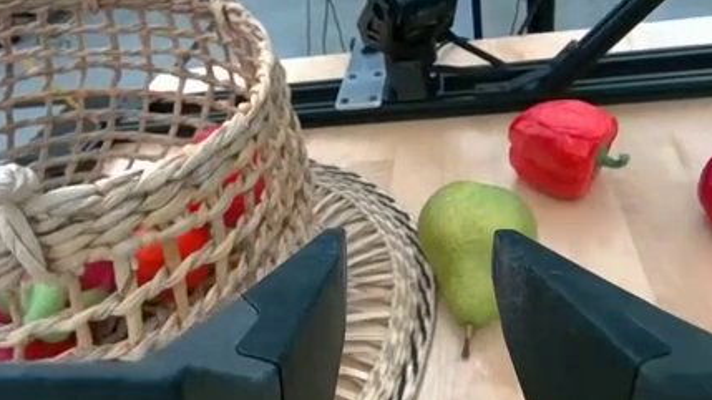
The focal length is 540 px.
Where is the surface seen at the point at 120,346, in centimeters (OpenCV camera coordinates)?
(-10.1, 6.3, 23.7)

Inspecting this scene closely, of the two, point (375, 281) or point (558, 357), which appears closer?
point (558, 357)

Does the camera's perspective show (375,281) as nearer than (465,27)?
Yes

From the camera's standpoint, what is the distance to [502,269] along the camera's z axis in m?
0.102

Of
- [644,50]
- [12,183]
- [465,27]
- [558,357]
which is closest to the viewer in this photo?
[558,357]

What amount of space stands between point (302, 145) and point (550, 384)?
0.282 meters

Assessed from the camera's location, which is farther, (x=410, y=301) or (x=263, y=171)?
(x=410, y=301)

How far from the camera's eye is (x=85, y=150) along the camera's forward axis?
491 millimetres

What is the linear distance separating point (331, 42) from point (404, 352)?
243.6 centimetres

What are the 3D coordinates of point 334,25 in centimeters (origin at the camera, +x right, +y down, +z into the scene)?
(-11.2, -91.3, 276.6)

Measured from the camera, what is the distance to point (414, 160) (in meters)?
0.510

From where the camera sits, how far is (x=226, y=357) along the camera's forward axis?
0.061 m

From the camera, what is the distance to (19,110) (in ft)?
1.416

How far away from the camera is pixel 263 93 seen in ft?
0.871

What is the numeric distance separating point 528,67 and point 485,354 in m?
0.336

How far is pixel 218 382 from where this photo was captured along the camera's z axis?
0.045 metres

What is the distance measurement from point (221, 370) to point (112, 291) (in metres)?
0.196

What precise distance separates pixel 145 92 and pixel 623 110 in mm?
440

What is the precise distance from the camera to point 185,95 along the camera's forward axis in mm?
456

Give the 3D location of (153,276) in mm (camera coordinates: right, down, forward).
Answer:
(-87, 32, 234)

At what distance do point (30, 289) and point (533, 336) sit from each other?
8.33 inches

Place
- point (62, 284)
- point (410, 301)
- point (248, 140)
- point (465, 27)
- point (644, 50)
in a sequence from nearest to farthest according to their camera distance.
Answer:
point (62, 284) → point (248, 140) → point (410, 301) → point (644, 50) → point (465, 27)

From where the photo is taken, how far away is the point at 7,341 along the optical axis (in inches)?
8.85
